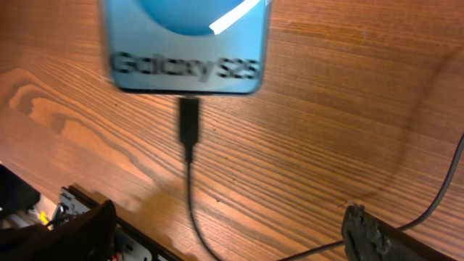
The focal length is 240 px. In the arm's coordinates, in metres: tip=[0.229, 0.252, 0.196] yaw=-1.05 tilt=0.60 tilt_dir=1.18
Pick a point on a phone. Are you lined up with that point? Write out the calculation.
Phone: at (185, 43)
Spot straight below the gripper: (296, 165)
Gap right in the image ≈ -0.015 m
Gap up in the image ≈ 0.070 m
Image right, in the arm's axes = (cos(yaw), sin(yaw)) = (cos(-1.05), sin(-1.05)) = (0.498, -0.867)
Image up, in the arm's axes = (-sin(yaw), cos(yaw)) = (0.867, 0.498)
Move = gap right · image right + gap up · image up = -0.015 · (0.498, -0.867) + 0.070 · (0.867, 0.498) = (0.053, 0.048) m
Target = tip + move = (0.229, 0.252) + (0.053, 0.048) = (0.282, 0.300) m
Length of the move = √(0.053² + 0.048²) = 0.072 m
Lined up (within 0.02 m)? 0.072 ≥ 0.02, so no
